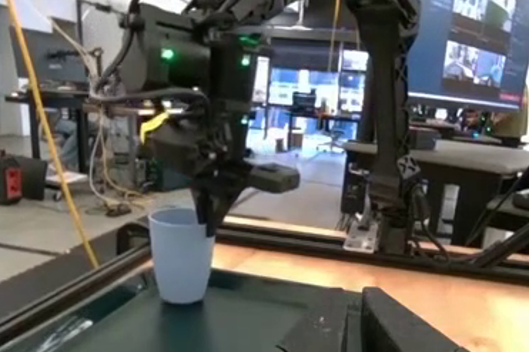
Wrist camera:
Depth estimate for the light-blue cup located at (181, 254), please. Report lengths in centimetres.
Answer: The depth is 52.1 cm.
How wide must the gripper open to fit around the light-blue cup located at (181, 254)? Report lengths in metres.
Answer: About 0.067 m across.
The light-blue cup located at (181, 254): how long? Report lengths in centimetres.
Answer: I make the light-blue cup located at (181, 254) about 12.0 cm.
